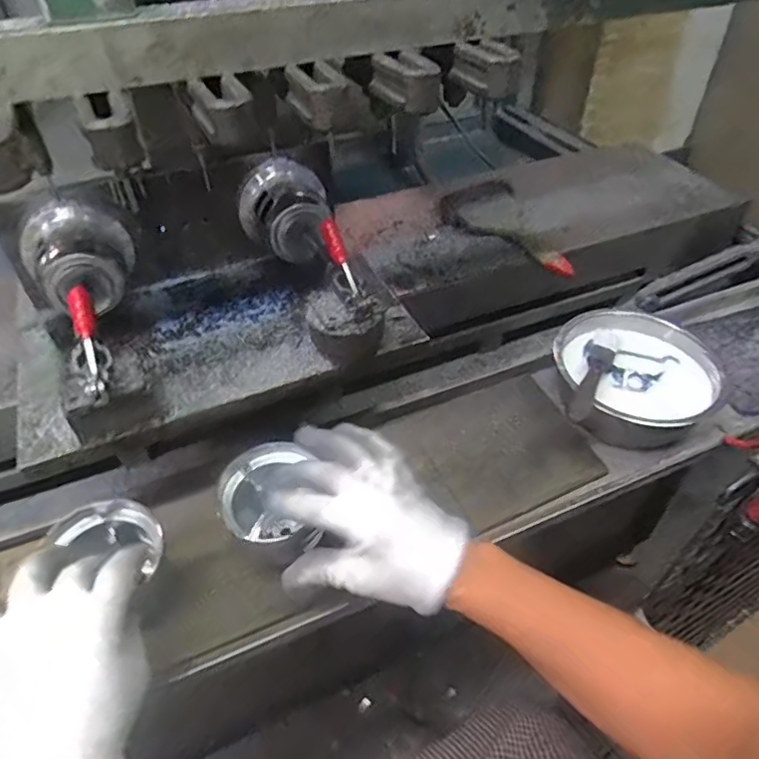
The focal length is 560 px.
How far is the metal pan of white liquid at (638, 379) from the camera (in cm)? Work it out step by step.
Edges: (560, 376), (724, 376)
Real size: about 18.1 cm
Size in the image = 724 - 560 = 164 px
Depth = focal length * real size / size in the image = 560 * 18.1 / 164 = 61.8 cm
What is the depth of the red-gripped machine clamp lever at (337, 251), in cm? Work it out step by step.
Edges: (325, 219), (355, 296)
Real size: about 6.9 cm
Size in the image = sqrt((355 - 325)^2 + (296 - 219)^2) = 83 px
Depth = focal length * real size / size in the image = 560 * 6.9 / 83 = 46.6 cm
